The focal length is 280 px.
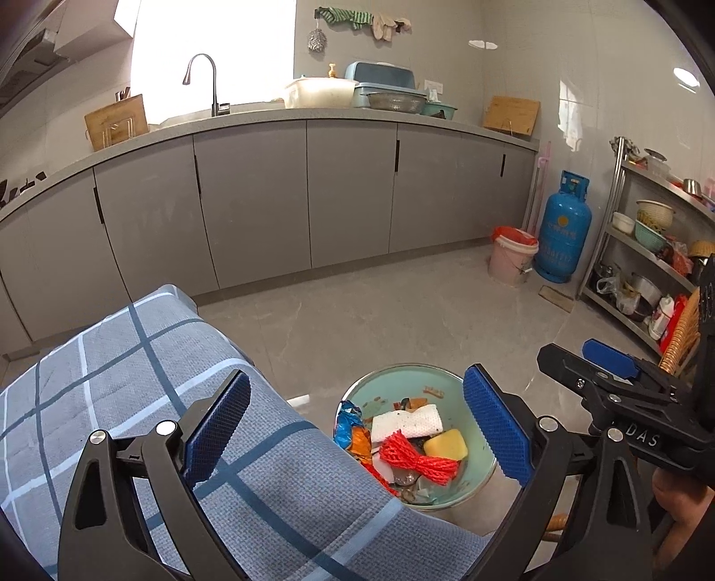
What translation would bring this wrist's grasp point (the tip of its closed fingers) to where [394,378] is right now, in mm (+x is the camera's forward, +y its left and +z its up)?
(266, -61, -92)

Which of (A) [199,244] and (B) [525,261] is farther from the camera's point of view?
(B) [525,261]

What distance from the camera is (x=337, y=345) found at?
981mm

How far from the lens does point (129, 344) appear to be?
0.864ft

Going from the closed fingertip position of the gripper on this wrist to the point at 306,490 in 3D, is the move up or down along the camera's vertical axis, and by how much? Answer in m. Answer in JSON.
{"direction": "down", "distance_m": 0.108}

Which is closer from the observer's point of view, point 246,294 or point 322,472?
point 322,472

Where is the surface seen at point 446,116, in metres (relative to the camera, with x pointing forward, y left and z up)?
(1.252, -0.514, 0.989)

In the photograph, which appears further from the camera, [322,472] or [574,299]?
[574,299]

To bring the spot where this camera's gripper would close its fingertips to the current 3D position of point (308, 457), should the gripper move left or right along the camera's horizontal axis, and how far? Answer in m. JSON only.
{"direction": "left", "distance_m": 0.035}

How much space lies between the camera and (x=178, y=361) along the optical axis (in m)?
0.25

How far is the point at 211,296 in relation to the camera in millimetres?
1122

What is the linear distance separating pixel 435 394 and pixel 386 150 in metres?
1.03

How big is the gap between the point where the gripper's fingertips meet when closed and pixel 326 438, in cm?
12.8

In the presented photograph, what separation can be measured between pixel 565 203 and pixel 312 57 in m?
1.64

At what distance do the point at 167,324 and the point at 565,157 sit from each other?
2.13 metres

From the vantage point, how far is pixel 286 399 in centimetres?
77.9

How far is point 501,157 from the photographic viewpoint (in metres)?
1.36

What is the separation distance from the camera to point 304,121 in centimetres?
87.8

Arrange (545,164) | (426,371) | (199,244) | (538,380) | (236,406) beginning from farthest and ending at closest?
(545,164)
(199,244)
(538,380)
(426,371)
(236,406)

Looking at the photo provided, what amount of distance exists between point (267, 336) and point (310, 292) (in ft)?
1.04

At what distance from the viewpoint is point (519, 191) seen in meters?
1.59

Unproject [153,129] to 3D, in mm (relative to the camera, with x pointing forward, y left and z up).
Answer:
(976, 1060, 866)

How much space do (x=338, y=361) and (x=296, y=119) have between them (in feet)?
2.90

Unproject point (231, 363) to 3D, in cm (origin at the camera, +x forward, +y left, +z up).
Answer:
(26.2, 12.8, -7.3)

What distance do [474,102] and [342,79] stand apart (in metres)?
1.46

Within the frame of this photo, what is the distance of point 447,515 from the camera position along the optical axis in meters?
0.45

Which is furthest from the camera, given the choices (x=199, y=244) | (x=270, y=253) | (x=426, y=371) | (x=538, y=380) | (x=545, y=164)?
(x=545, y=164)
